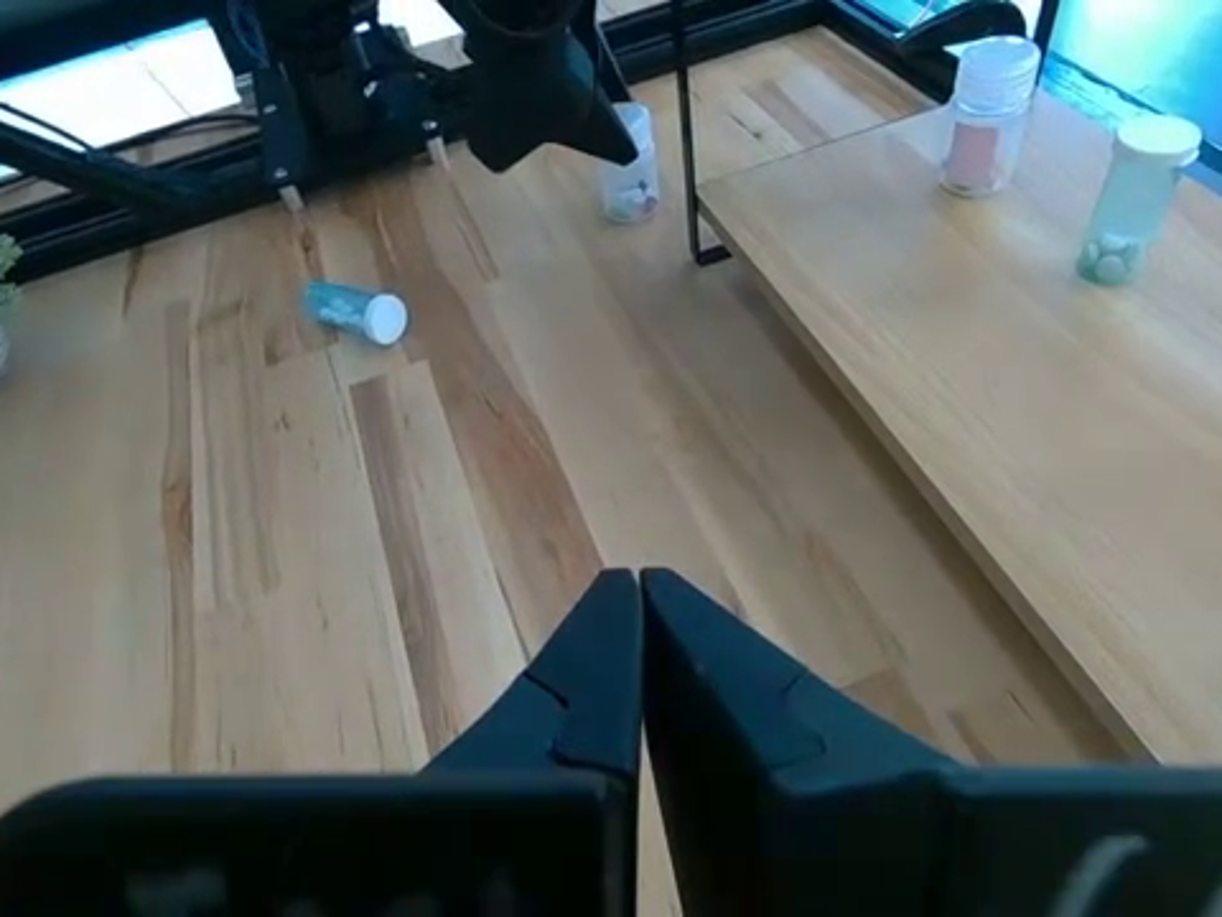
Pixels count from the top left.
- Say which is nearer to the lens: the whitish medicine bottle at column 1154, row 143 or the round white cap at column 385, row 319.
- The whitish medicine bottle.
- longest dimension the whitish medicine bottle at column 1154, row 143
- Approximately 6.4 cm.
